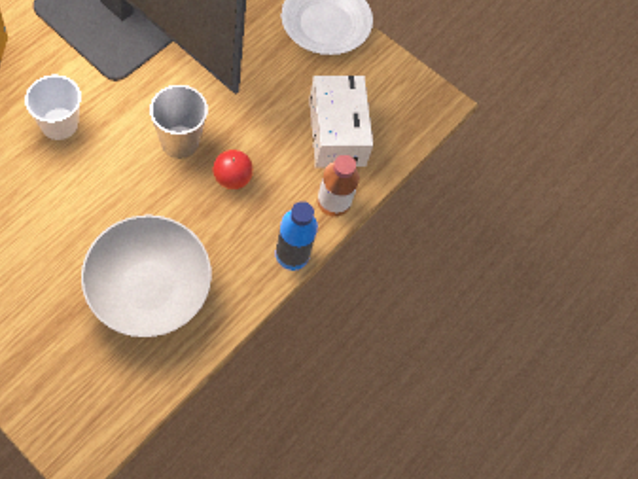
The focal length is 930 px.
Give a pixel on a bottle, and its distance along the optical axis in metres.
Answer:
(296, 237), 1.249 metres

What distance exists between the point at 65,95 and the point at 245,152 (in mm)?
290

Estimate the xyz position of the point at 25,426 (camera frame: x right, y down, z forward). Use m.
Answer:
(-0.385, 0.247, 1.212)

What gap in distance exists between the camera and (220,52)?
4.190 feet

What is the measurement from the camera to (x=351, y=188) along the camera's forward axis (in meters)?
1.315

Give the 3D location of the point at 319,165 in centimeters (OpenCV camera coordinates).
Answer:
(0.0, -11.2, 141.4)

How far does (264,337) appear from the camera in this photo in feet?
6.808

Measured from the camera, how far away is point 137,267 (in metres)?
1.314

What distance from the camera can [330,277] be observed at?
215.2 cm

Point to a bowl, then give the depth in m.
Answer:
(146,275), 1.312 m

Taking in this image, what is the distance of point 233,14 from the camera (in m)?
1.176

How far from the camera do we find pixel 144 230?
4.311 feet

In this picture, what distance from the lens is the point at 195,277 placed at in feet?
4.278
